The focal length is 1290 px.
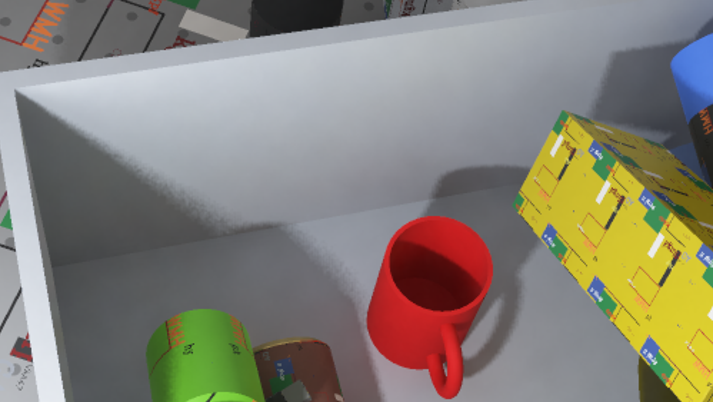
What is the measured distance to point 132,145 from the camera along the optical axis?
29.73 inches

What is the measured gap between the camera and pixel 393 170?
0.869m

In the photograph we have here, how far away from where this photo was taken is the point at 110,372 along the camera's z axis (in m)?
0.837

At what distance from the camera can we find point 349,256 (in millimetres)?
895

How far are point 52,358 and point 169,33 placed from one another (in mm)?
408

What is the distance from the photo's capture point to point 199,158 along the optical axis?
78.8 cm

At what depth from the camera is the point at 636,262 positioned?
0.647m

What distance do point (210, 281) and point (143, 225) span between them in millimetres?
62

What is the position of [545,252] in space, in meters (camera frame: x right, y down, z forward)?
(0.134, 0.037, 0.913)

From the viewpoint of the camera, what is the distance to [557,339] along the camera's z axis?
0.882 metres

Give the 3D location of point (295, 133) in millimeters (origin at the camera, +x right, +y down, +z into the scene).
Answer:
(-37, -41, 791)

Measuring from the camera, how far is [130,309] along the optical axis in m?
0.859

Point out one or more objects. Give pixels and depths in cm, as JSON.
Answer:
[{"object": "mug", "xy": [432, 281], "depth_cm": 88.8}]
